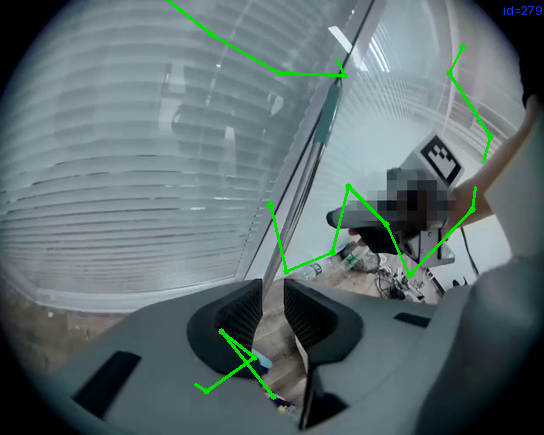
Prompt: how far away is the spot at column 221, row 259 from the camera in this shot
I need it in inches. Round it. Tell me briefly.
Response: It's roughly 14 inches from the lens.

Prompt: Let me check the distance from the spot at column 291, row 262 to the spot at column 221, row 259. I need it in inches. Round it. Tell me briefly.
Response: 16 inches or so.

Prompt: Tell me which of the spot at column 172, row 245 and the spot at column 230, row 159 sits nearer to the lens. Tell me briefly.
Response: The spot at column 230, row 159, it seems.

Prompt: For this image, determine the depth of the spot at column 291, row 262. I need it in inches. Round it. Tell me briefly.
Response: Somewhere near 26 inches.

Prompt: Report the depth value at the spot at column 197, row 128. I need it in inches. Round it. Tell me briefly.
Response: That's 5 inches.

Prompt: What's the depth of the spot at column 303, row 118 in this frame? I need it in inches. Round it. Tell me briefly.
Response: About 7 inches from the camera.

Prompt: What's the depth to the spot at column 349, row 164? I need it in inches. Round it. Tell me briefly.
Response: Looks like 12 inches.

